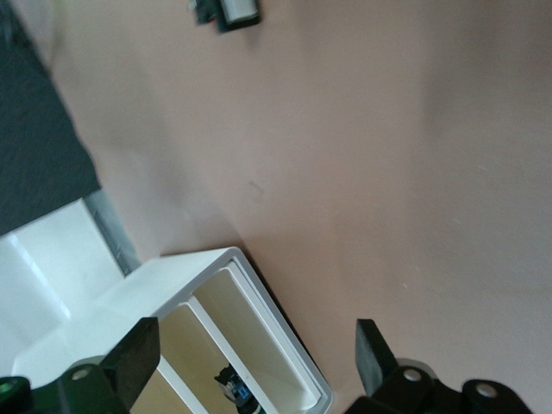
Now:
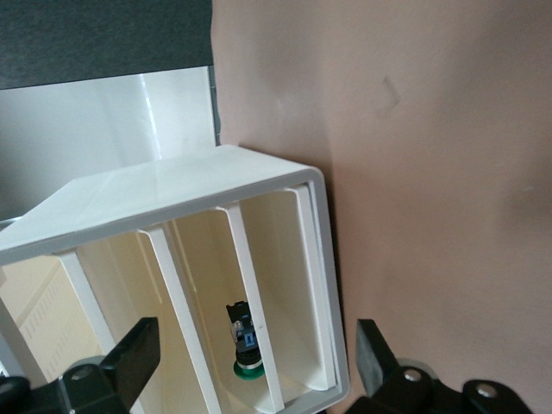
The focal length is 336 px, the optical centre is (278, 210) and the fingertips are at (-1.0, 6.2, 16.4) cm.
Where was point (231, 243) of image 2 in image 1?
[200, 328]
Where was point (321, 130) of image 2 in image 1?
[224, 221]
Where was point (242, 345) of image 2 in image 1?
[240, 399]
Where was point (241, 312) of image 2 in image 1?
[228, 374]
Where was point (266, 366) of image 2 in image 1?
[265, 407]
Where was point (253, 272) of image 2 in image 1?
[225, 340]
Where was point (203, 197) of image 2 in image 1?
[169, 301]
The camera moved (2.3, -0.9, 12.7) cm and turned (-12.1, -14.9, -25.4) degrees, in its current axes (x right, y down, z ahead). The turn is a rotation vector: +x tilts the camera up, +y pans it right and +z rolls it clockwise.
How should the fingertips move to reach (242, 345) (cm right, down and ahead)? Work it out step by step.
In image 1: (240, 399)
Lens distortion: small
Without the rotation = (240, 399) rotated by (12.1, 14.9, 25.4) degrees = (270, 301)
Disparity in y = 301 - 345 = -44 px
Pixels from centre = 301 - 210 = 91 px
Depth = (focal length * move down - pixels from centre * move ahead) / disparity = (336 * (-0.9) - 91 * 12.7) / (-44) = (-302.4 - 1155.7) / (-44) = -1458.1 / (-44) = 33.1 cm
Right of the camera = (x - centre x) * depth / focal length = (242 - 278) * 33.1 / 336 = -3.5 cm
Down from the camera = (y - centre y) * depth / focal length = (345 - 210) * 33.1 / 336 = 13.3 cm
From the fingertips = (right, down, depth) - fingertips = (-3.5, 13.3, 33.1) - (-1.0, 6.2, 16.4) = (-2.5, 7.1, 16.7) cm
Between the fingers? no
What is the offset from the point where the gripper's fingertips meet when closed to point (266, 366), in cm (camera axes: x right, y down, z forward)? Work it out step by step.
In image 1: (265, 407)
Lens distortion: small
Without the rotation = (265, 407) rotated by (12.1, 14.9, 25.4) degrees = (286, 318)
Disparity in y = 318 - 366 = -48 px
Pixels from centre = 318 - 210 = 108 px
Depth = (focal length * move down - pixels from centre * move ahead) / disparity = (336 * (-0.9) - 108 * 12.7) / (-48) = (-302.4 - 1371.6) / (-48) = -1674 / (-48) = 34.9 cm
Right of the camera = (x - centre x) * depth / focal length = (266 - 278) * 34.9 / 336 = -1.2 cm
Down from the camera = (y - centre y) * depth / focal length = (366 - 210) * 34.9 / 336 = 16.2 cm
From the fingertips = (right, down, depth) - fingertips = (-1.2, 16.2, 34.9) - (-1.0, 6.2, 16.4) = (-0.2, 10.0, 18.5) cm
Between the fingers? no
